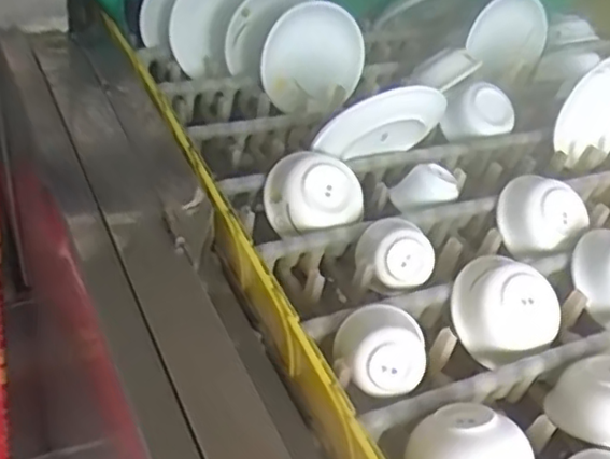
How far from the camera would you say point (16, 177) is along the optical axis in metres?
0.946

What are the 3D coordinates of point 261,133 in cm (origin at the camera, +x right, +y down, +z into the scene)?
(-5.3, -11.8, 88.2)

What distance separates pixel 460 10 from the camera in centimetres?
117.1

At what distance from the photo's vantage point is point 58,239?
999mm

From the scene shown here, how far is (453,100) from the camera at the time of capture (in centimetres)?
95.4

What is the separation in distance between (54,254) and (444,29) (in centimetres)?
70.0

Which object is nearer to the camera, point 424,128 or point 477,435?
point 477,435

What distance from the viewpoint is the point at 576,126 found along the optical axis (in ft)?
3.080

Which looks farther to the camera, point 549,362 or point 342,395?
point 549,362

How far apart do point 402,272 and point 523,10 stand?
0.561 m

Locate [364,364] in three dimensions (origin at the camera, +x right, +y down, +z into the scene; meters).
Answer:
(0.049, 0.111, 0.586)

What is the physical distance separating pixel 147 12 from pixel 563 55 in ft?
2.127

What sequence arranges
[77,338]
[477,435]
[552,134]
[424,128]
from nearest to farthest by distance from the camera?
[477,435], [424,128], [552,134], [77,338]

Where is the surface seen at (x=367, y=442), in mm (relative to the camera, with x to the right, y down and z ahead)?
(45, 152, 509)

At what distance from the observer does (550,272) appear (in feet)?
2.431

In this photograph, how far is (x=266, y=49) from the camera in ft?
3.047

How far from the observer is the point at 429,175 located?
82.5 cm

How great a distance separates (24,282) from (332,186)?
58.1cm

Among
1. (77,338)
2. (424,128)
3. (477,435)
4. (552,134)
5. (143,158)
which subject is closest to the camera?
(477,435)

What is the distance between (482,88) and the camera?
95.4 cm

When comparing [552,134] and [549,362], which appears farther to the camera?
[552,134]

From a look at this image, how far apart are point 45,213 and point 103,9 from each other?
27.9 cm

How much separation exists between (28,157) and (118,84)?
0.179 m
